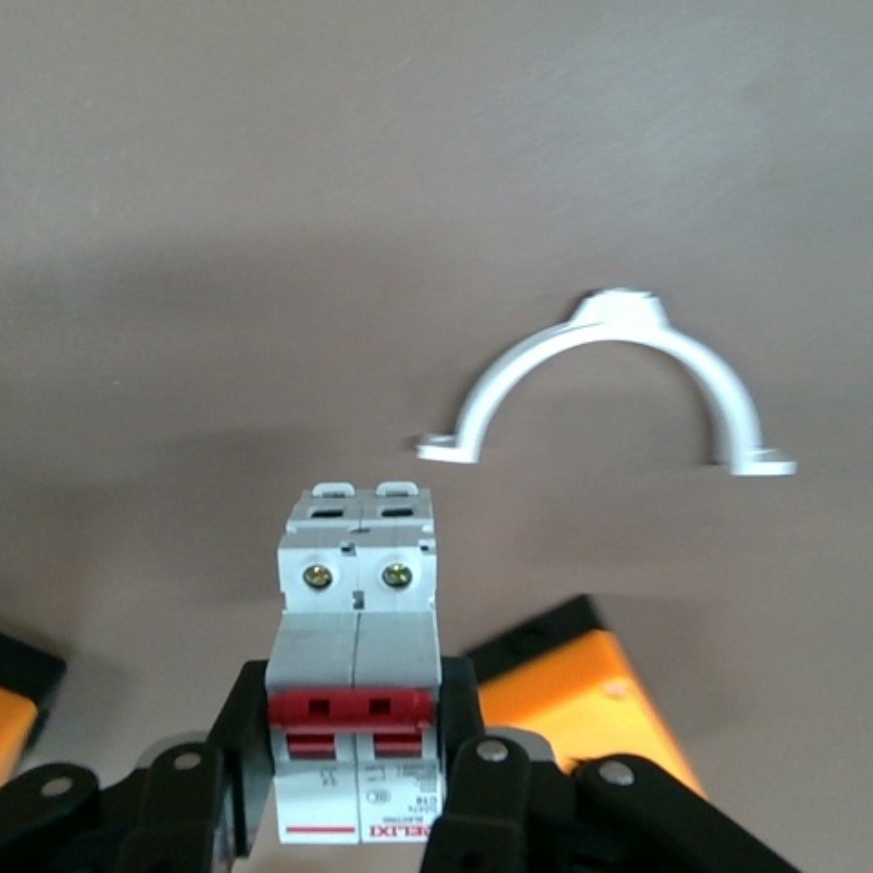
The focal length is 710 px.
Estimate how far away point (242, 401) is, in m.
0.306
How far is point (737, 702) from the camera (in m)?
0.350
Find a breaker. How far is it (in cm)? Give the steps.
Position in the image: (355, 668)
Opposite edges: (269, 664), (438, 661)
Span in the image = √((438 − 269)² + (664 − 661)²) = 169 px
Real span ≈ 3.6 cm
Distance from the camera = focal length × real span / span in the image = 710 × 3.6 / 169 = 15.1 cm
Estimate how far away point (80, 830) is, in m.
0.104
